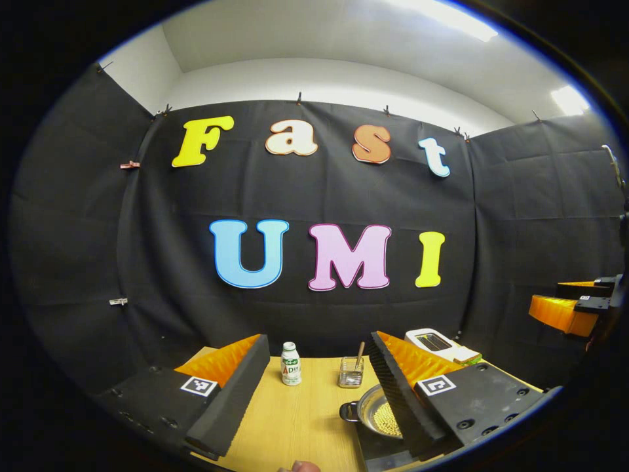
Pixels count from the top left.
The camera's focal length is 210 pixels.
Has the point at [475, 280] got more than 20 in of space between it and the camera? Yes.
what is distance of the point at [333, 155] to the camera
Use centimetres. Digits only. 85.0
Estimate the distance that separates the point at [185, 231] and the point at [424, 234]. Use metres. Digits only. 1.064
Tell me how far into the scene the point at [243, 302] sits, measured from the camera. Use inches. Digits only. 31.8
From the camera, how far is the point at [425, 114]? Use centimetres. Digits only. 94.9
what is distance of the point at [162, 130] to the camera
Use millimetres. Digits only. 812
